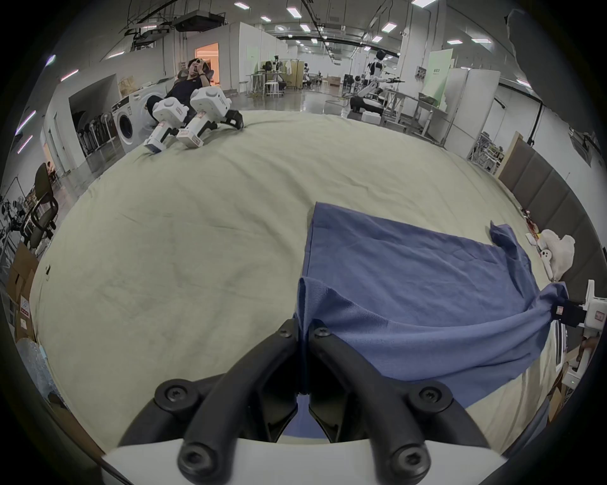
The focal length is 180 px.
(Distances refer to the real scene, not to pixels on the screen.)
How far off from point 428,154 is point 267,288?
0.739m

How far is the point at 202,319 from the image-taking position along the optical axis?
0.148 metres

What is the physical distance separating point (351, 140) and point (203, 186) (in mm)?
427

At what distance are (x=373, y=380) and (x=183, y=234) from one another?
0.258m

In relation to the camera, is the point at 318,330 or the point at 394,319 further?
the point at 394,319

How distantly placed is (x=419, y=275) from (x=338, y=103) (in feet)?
15.670

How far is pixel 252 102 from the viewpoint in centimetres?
327.2

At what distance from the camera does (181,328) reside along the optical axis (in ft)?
0.455

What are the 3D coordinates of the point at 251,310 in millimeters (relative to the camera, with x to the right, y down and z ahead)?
(-51, 65, 161)

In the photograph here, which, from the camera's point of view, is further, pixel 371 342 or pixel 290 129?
pixel 290 129

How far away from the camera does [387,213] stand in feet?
0.883

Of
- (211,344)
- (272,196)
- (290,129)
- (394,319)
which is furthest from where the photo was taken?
(290,129)

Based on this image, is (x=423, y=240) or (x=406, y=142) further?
(x=406, y=142)

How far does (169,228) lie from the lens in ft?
0.711

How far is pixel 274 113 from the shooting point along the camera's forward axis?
652 millimetres

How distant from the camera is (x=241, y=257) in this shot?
0.648ft

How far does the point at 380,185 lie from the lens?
322 millimetres

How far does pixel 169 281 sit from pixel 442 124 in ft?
13.813

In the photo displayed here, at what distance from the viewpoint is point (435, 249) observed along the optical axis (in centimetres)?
22.7

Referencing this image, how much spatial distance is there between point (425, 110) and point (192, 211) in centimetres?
464.3

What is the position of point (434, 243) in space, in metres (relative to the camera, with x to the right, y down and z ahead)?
(0.204, 0.002, 0.233)

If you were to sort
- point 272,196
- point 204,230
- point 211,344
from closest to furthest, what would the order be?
point 211,344
point 204,230
point 272,196

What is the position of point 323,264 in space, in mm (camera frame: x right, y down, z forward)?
(22, 24, 197)
